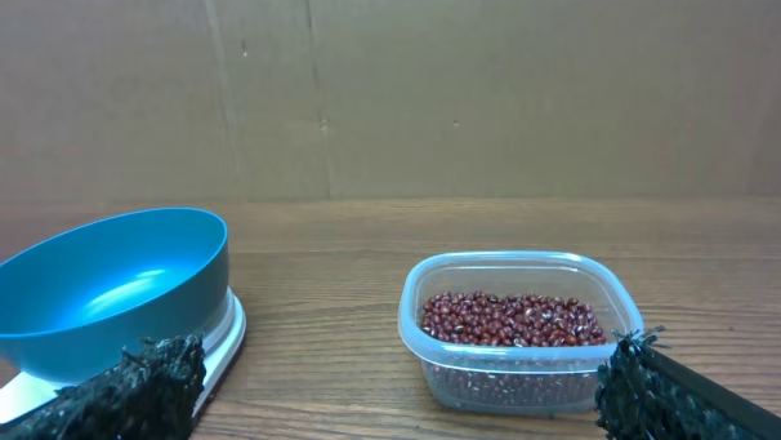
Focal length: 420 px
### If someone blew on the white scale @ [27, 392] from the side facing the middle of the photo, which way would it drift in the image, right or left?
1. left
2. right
1

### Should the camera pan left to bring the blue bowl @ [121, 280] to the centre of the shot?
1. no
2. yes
2

